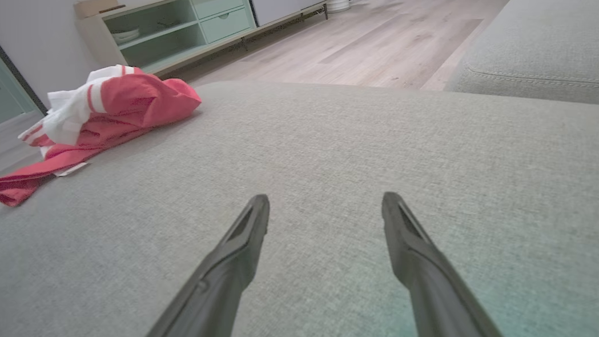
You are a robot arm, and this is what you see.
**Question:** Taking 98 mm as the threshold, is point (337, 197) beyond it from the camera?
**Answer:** yes

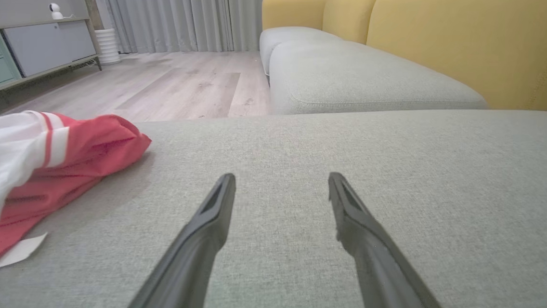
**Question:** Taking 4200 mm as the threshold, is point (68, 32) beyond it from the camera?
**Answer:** no

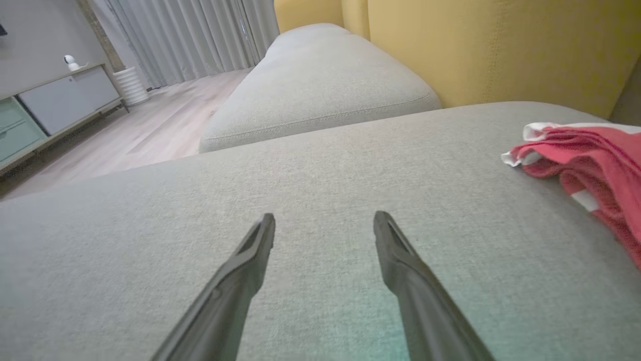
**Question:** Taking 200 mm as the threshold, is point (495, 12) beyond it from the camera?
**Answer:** yes

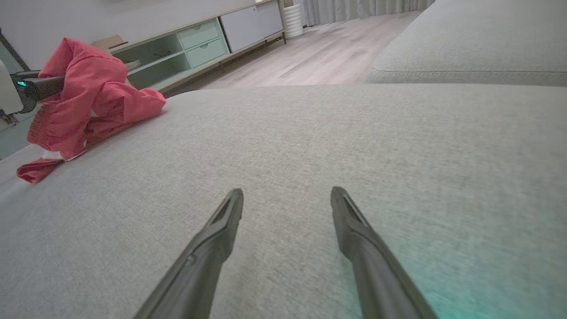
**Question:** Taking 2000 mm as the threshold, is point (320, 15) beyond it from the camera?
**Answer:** yes

